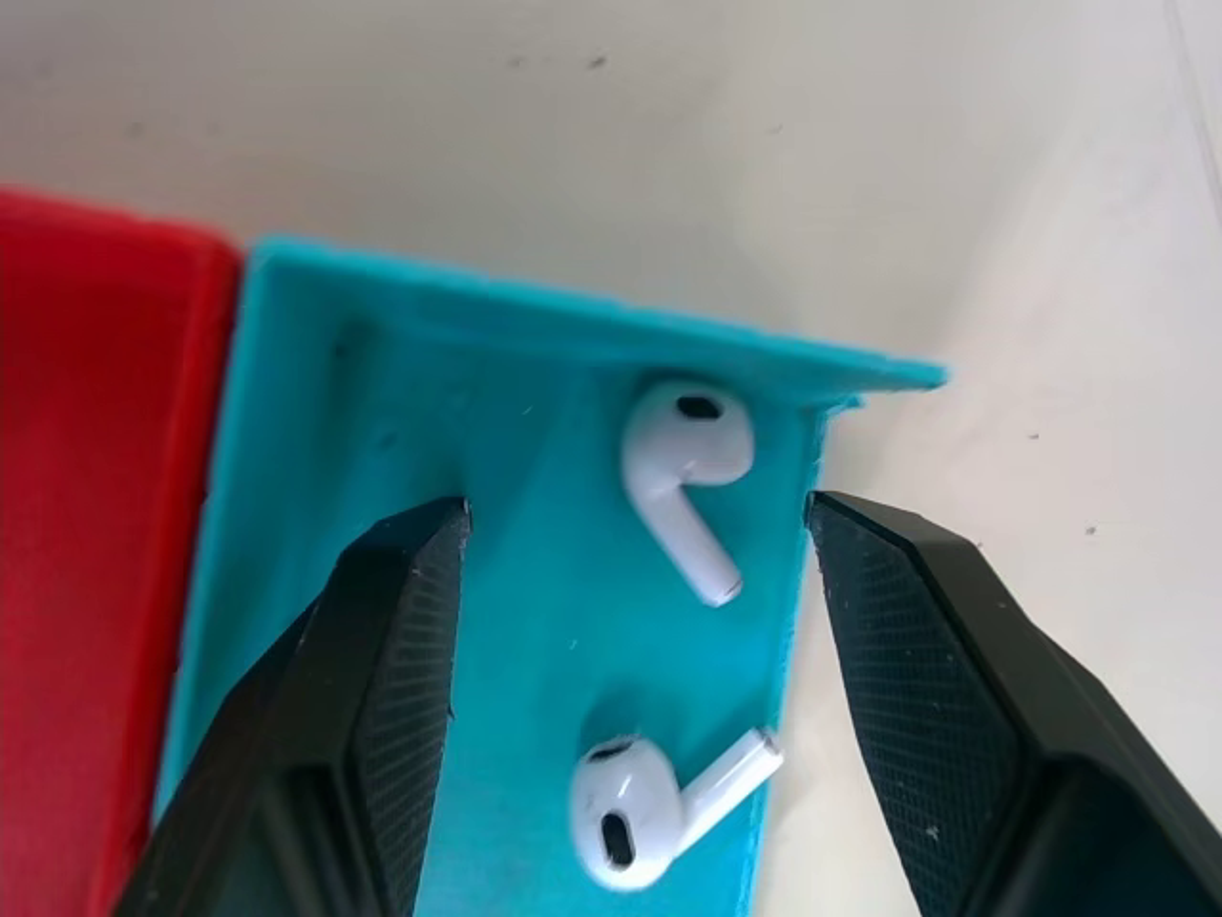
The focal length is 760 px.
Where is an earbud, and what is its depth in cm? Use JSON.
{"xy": [690, 434], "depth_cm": 11.1}
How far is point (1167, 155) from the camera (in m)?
0.145
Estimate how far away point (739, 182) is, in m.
0.127
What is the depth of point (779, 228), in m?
0.130
